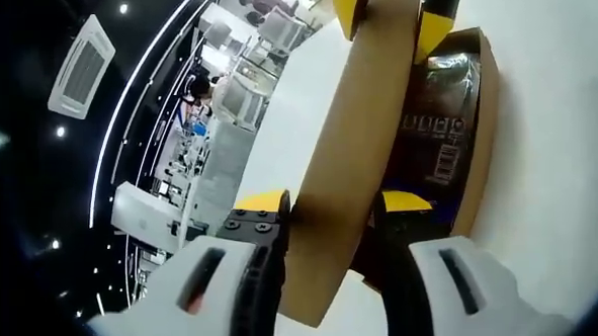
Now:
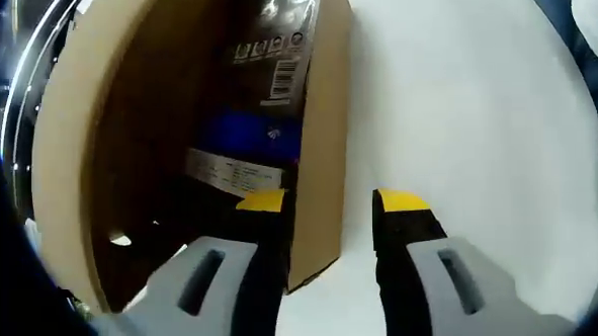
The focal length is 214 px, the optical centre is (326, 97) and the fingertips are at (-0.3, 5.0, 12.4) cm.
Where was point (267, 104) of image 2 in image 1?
[431, 180]
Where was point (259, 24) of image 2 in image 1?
[424, 98]
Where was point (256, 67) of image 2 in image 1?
[423, 143]
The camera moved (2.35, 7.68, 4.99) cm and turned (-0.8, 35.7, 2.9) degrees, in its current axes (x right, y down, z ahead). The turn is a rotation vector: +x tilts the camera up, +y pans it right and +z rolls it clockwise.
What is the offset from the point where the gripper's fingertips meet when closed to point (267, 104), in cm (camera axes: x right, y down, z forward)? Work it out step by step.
Match in image 1: (431, 180)
Lens distortion: too large to triangulate
Estimated depth ≈ 16.2 cm
Right of the camera = (x - centre x) × depth / focal length = (267 - 326) × 16.2 / 214 = -4.5 cm
Down from the camera = (y - centre y) × depth / focal length = (104 - 97) × 16.2 / 214 = 0.5 cm
Offset = (right, down, depth) - fingertips = (-4.5, 0.5, 16.2) - (-0.3, 5.0, 12.4) = (-4.2, -4.5, 3.8) cm
Would closing now pinch that exact spot? no
